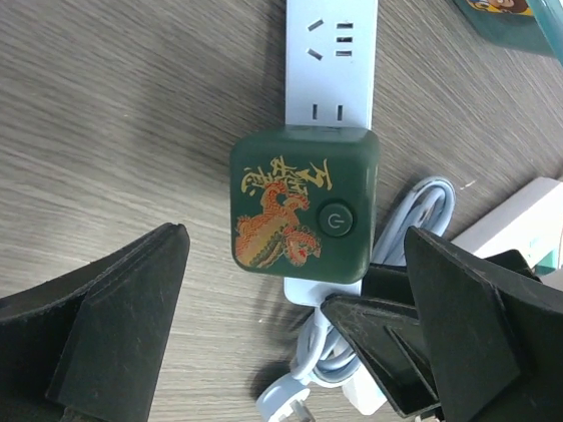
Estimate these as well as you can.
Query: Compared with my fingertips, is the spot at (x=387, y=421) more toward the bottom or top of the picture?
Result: Bottom.
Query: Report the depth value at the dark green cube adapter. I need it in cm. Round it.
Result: 14 cm.
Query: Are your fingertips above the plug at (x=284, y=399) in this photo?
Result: Yes.
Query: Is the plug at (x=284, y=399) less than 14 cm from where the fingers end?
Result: No.
